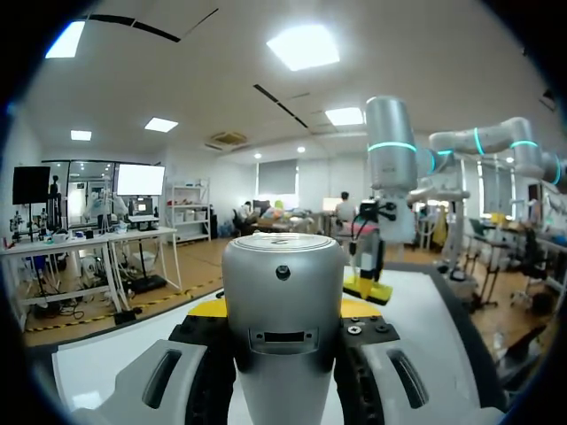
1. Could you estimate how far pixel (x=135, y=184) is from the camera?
63 in
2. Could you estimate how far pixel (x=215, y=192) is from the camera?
209 in
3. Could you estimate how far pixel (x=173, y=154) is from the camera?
162 in
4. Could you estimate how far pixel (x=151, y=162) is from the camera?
172 in
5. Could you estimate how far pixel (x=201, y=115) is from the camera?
109 in
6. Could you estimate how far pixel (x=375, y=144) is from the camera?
12 in
